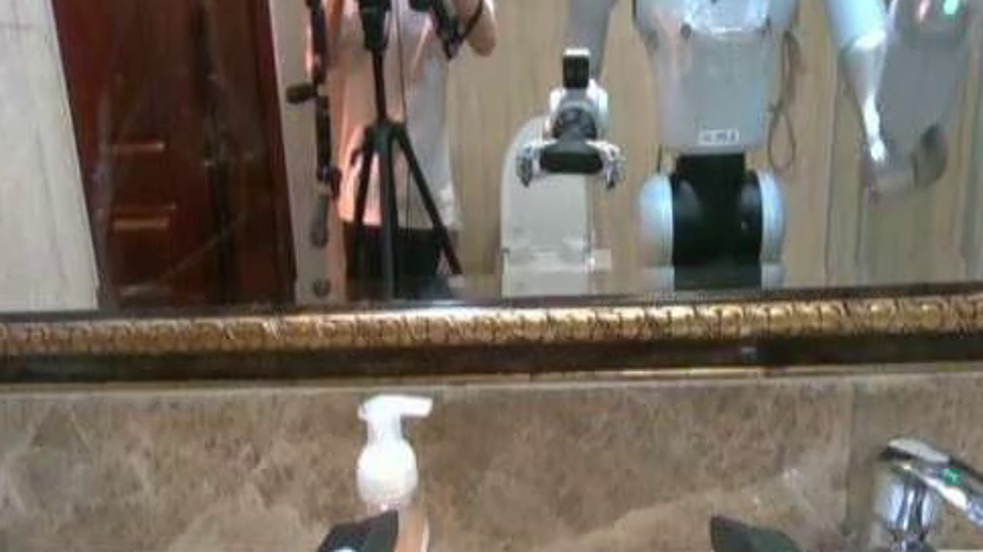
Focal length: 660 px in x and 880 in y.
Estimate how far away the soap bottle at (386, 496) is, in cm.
45.4
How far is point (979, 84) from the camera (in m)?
2.09
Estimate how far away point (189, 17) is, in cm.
183.5
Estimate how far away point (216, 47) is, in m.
1.85
